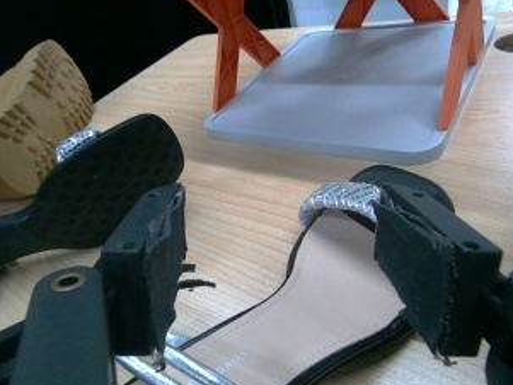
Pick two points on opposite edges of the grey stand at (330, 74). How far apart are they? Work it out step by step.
True span ~ 25.6 cm
Opposite edges: (215, 74), (476, 74)
Apparent span = 476 - 215 = 261 px
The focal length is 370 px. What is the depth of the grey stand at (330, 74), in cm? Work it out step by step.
Depth = focal length * true span / apparent span = 370 * 25.6 / 261 = 36.3 cm
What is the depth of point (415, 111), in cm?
31.5
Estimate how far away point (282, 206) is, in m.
0.287
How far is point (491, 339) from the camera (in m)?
0.069
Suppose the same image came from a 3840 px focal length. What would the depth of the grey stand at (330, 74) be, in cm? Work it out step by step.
Depth = focal length * true span / apparent span = 3840 * 25.6 / 261 = 376.6 cm
